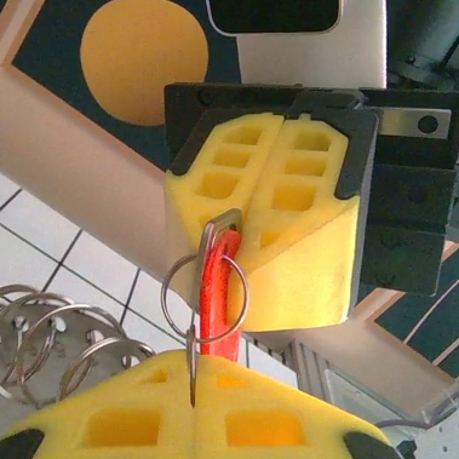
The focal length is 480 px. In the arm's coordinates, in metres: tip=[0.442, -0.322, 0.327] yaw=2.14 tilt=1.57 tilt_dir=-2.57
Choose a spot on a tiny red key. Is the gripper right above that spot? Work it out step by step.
Tiny red key: at (221, 288)
Where the gripper would land: below the picture
Gap right in the picture: about -0.001 m
Gap up in the picture: about 0.014 m
Picture right, in the arm's axes = (cos(yaw), sin(yaw)) = (cos(2.14), sin(2.14)) = (-0.539, 0.842)
Picture up, in the arm's axes = (-sin(yaw), cos(yaw)) = (-0.842, -0.539)
Move = gap right * picture right + gap up * picture up = -0.001 * (-0.539, 0.842) + 0.014 * (-0.842, -0.539) = (-0.011, -0.008) m
Target = tip + move = (0.442, -0.322) + (-0.011, -0.008) = (0.431, -0.330) m
Length of the move = sqrt((-0.011)^2 + (-0.008)^2) = 0.014 m
Lined up (within 0.02 m)? 0.014 < 0.02, so yes
